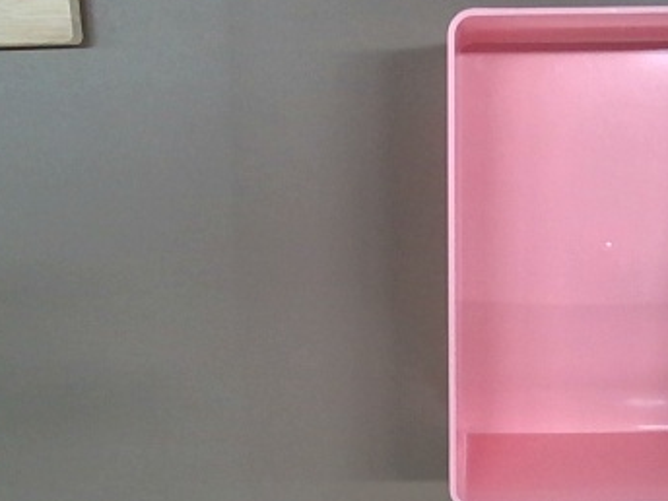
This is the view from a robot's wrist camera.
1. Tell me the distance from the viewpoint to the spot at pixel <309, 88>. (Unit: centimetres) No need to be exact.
55 centimetres
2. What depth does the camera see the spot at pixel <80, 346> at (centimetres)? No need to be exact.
61 centimetres
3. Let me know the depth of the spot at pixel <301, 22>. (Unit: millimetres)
545 millimetres
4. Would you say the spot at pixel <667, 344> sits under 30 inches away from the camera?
yes
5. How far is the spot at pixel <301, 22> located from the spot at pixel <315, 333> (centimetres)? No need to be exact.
23 centimetres
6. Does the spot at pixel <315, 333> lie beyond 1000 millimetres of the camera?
no
